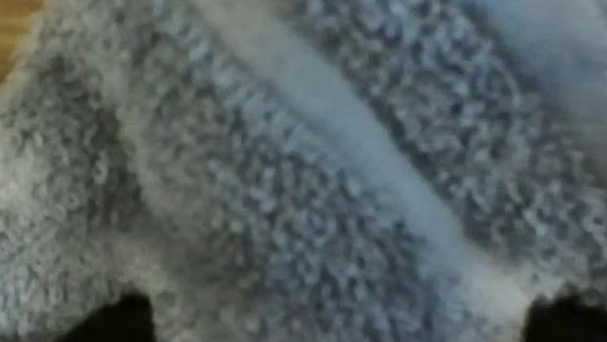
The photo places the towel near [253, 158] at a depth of 5 inches.
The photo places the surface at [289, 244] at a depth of 5 inches.
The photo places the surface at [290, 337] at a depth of 5 inches.
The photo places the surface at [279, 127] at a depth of 5 inches.
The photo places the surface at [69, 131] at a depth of 5 inches.
